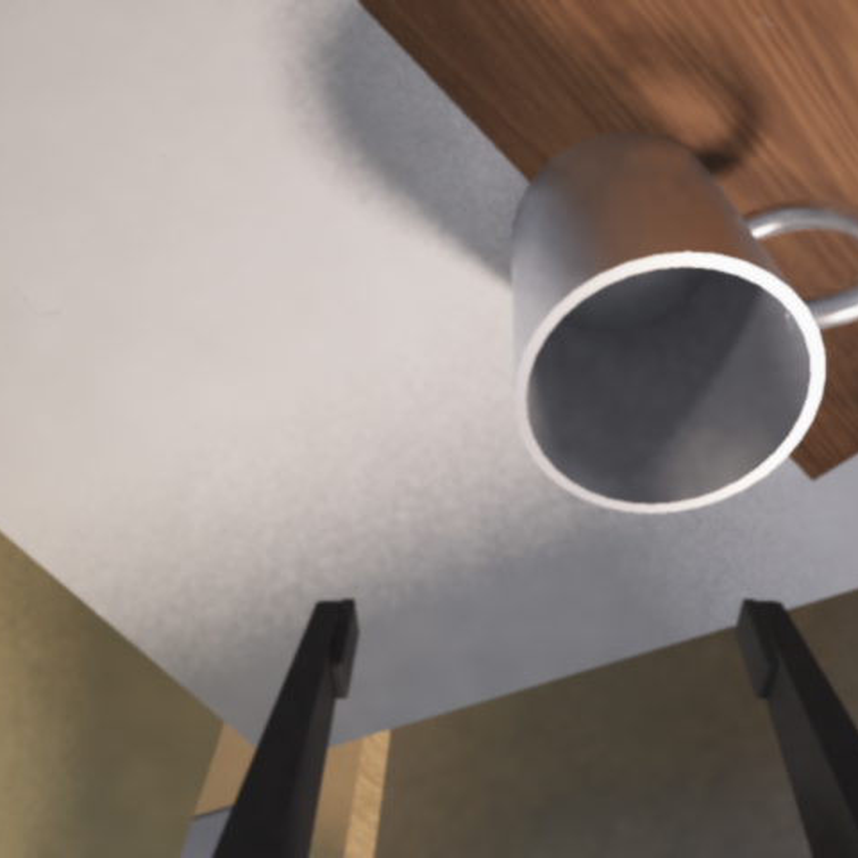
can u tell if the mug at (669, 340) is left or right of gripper right
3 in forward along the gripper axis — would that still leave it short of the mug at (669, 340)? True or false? True.
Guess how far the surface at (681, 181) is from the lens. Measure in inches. 8.8
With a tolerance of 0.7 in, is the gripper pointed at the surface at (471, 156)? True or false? False.
